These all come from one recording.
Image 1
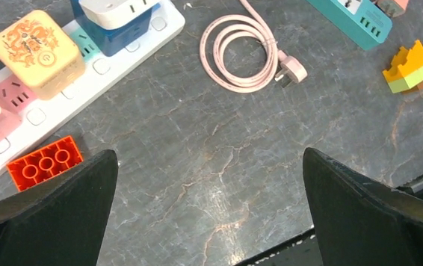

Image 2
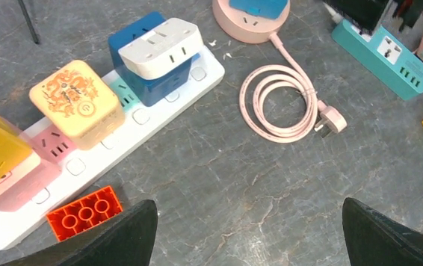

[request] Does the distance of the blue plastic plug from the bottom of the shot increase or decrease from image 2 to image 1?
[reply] increase
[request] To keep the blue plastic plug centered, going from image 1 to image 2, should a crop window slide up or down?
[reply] down
